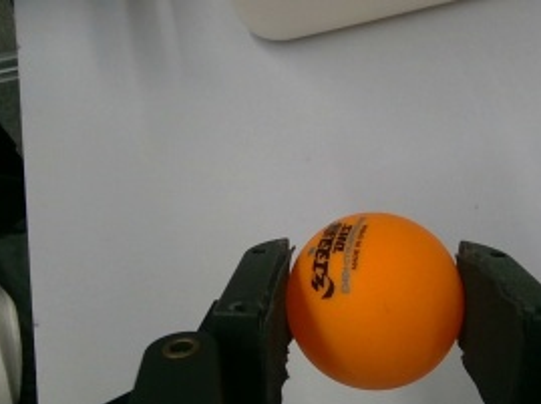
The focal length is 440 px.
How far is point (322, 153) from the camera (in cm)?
27.1
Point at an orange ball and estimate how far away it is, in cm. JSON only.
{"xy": [375, 286], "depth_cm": 8.0}
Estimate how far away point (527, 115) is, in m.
0.279
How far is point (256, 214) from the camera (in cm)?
25.8
